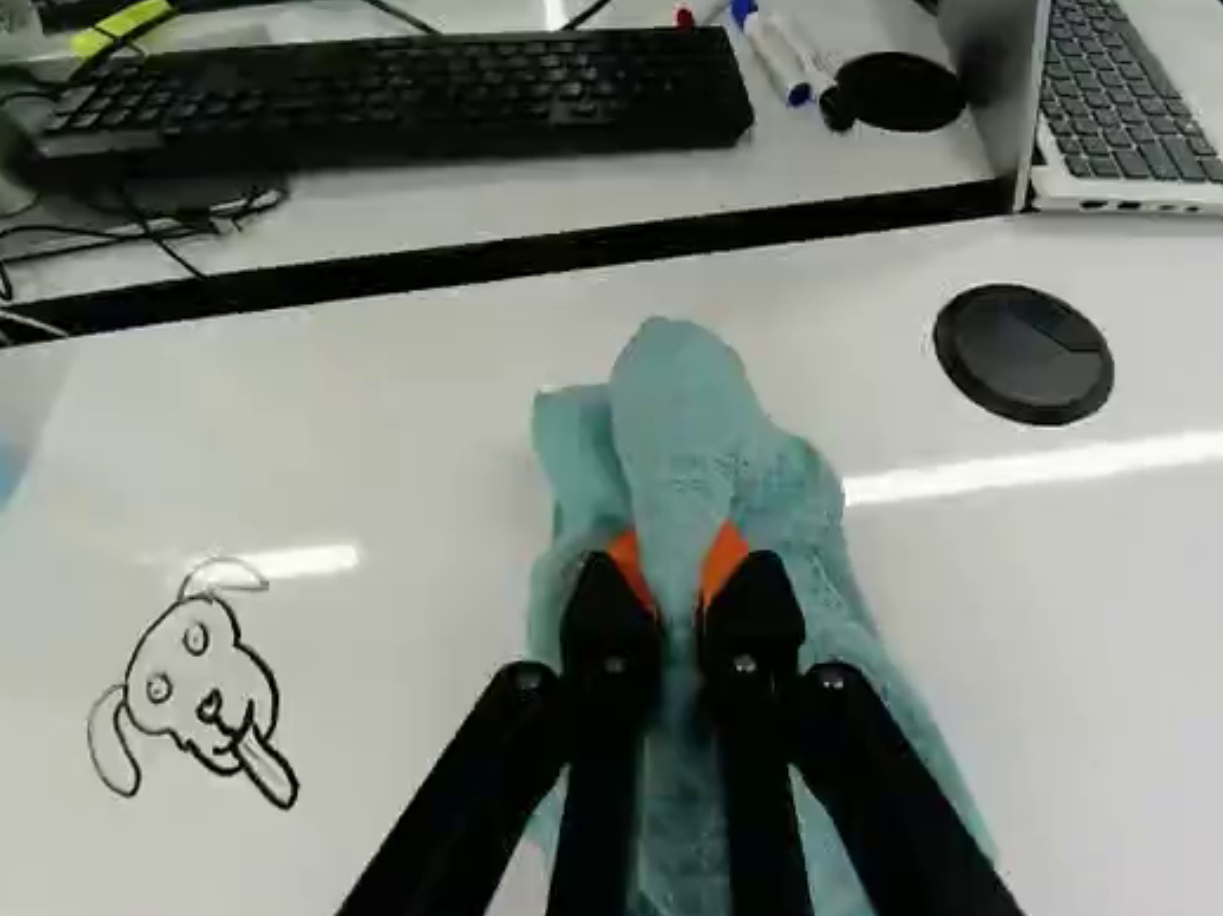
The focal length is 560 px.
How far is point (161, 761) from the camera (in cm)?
21.2
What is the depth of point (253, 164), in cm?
33.3
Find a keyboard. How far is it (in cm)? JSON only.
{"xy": [395, 100], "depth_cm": 34.3}
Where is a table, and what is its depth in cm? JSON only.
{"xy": [1184, 714], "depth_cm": 21.8}
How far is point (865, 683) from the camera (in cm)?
12.4
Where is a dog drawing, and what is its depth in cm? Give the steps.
Pixel: (197, 690)
Opposite edges: (96, 705), (276, 680)
Size in pixels = √((276 − 96)² + (705 − 680)²) = 182 px
Physical size ≈ 7.4 cm
Depth = focal length × physical size / size in pixels = 560 × 7.4 / 182 = 22.8 cm
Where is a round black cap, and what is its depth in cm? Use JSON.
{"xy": [1025, 352], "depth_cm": 29.4}
